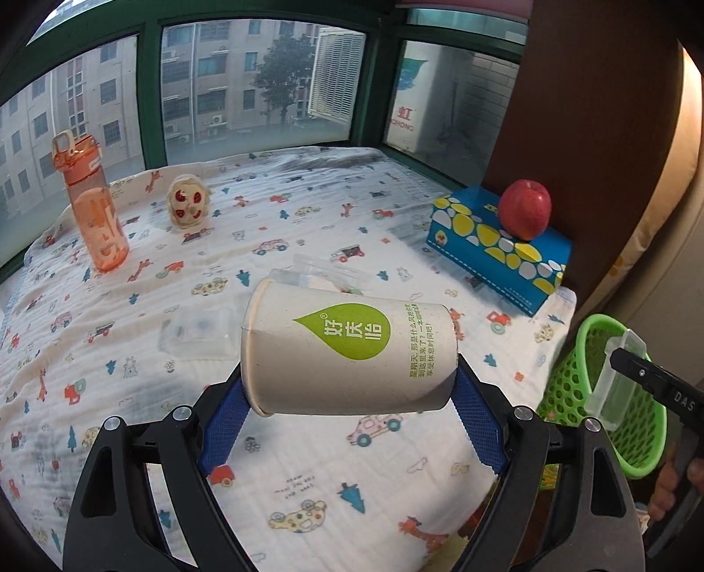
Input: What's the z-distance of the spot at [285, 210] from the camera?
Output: The spot at [285, 210] sits about 472 millimetres away.
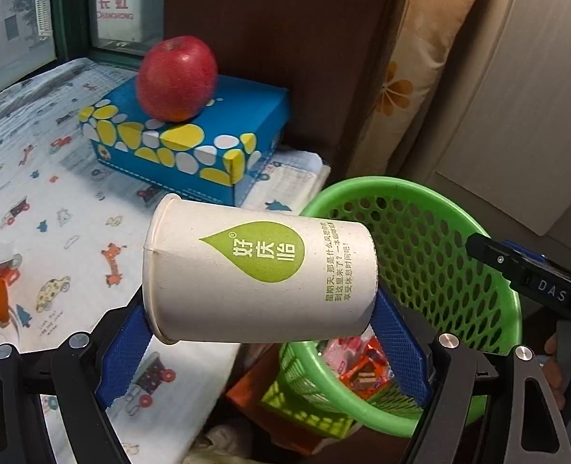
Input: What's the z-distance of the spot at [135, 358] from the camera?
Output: The spot at [135, 358] sits about 85 millimetres away.
